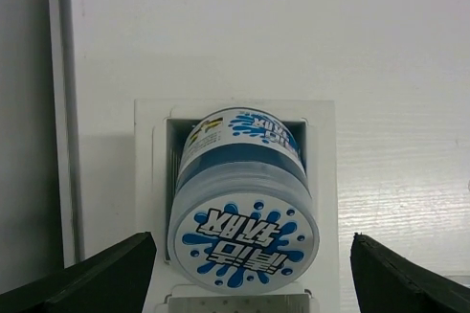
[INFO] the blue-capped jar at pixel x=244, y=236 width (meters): 0.06
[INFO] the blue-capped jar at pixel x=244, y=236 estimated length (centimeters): 9
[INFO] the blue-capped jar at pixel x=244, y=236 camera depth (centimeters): 15
